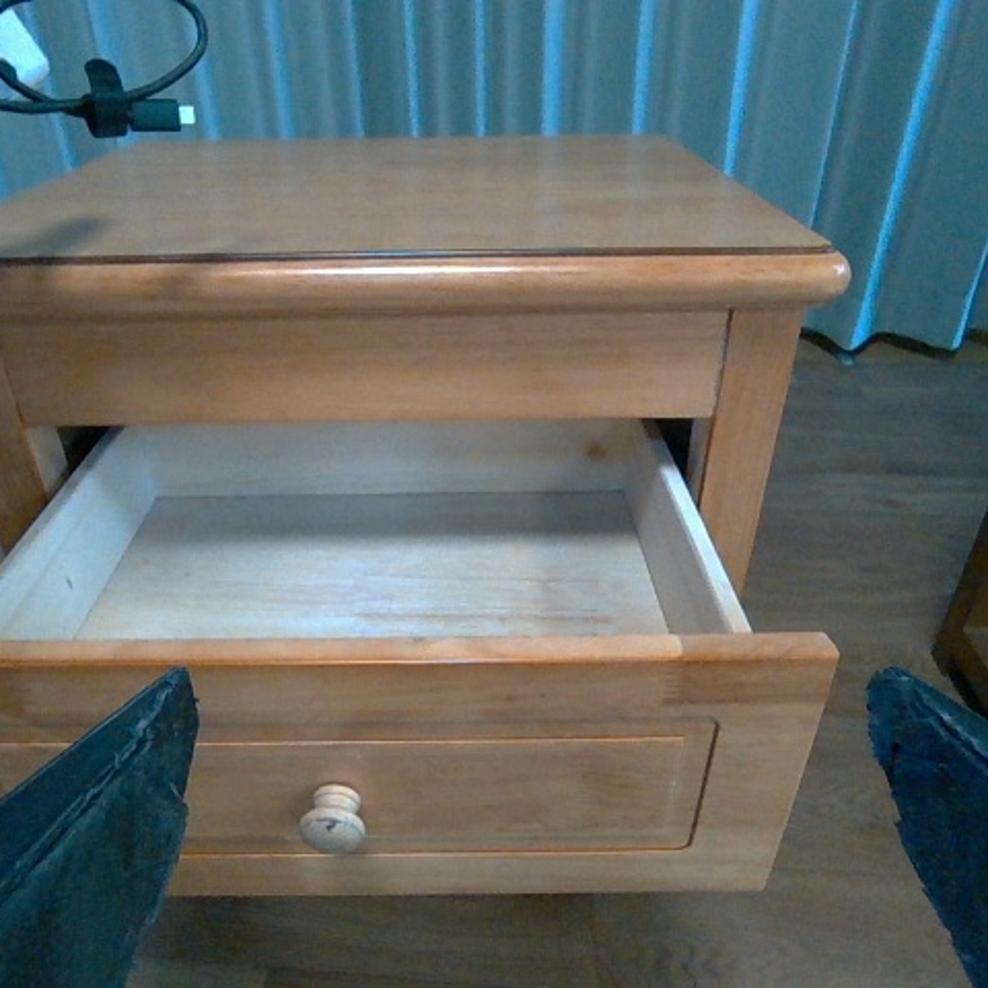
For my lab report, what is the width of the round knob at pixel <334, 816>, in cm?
I'd say 2.2 cm.
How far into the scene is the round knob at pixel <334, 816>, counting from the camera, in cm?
Around 30.6 cm.
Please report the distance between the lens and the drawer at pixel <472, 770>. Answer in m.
Looks like 0.318 m.
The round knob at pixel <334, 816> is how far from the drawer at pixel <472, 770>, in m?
Looks like 0.055 m.
